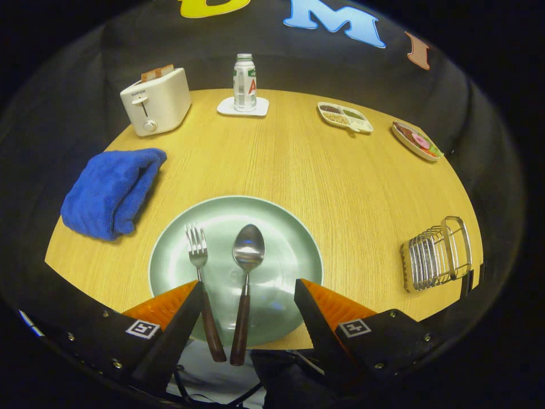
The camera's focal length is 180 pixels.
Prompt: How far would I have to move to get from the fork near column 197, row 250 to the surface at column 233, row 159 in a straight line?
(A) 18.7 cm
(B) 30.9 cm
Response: A

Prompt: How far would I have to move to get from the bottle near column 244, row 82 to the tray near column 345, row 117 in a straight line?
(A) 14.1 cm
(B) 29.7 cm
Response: B

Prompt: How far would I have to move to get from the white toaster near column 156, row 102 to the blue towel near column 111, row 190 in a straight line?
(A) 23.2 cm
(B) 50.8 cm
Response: A

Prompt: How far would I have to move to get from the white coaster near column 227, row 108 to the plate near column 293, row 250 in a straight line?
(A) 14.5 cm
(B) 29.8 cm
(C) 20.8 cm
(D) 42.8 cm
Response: D

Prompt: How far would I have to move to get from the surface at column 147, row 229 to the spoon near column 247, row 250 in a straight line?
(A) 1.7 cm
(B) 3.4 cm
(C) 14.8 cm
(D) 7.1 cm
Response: C

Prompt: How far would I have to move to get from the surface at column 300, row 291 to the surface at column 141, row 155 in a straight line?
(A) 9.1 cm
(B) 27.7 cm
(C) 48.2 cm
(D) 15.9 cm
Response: B

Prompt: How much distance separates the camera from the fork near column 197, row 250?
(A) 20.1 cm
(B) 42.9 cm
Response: A

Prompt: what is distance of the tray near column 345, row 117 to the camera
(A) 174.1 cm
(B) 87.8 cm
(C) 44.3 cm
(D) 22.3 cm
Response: C

